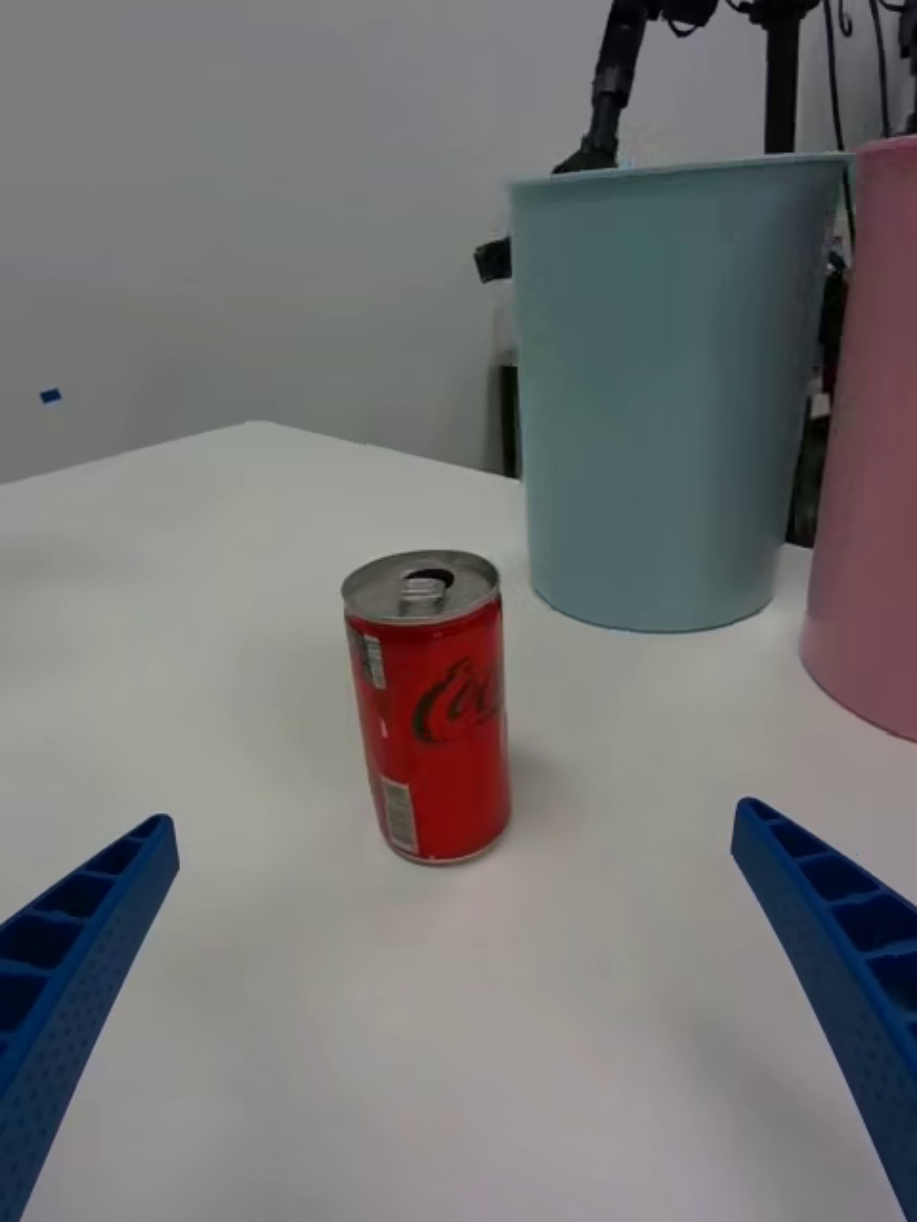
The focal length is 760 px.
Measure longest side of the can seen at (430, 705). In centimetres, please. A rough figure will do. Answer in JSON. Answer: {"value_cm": 11}
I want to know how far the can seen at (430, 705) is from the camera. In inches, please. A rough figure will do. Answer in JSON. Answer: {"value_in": 9}
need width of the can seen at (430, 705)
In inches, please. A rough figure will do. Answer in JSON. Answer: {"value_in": 2}
